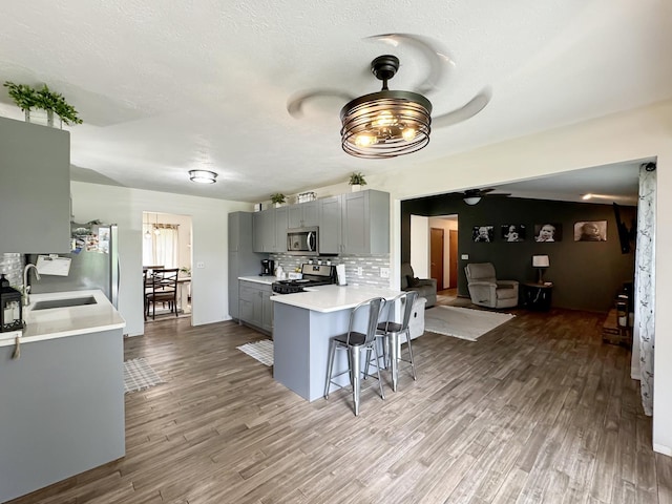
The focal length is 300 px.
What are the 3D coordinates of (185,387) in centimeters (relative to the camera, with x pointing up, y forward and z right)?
(-140, 307, -155)

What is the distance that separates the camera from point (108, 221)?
470cm

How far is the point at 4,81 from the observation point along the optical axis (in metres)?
1.79

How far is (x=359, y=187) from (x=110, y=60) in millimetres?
2795

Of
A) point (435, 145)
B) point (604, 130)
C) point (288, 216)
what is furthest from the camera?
point (288, 216)

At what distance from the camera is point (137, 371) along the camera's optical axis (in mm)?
3494

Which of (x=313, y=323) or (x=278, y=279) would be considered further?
(x=278, y=279)

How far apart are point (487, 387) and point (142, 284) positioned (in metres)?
5.24

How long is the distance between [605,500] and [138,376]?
410cm

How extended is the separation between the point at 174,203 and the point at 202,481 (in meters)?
4.68

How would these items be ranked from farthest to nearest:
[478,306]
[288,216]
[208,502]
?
[478,306] > [288,216] > [208,502]

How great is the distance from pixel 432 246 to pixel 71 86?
9.01 m

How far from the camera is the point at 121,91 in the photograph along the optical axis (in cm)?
193

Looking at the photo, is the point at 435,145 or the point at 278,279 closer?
the point at 435,145

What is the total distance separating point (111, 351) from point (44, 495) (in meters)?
0.82

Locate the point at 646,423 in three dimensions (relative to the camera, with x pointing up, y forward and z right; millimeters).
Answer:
(-1391, 2422, 2514)

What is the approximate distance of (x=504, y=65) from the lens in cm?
167

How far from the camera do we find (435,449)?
7.00ft

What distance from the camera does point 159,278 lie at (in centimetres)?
645

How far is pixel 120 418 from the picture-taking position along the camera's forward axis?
2039 millimetres

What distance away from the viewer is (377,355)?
10.4 feet

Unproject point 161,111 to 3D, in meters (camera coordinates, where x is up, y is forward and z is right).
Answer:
(1.04, 2.21, -1.29)

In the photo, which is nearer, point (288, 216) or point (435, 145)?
point (435, 145)
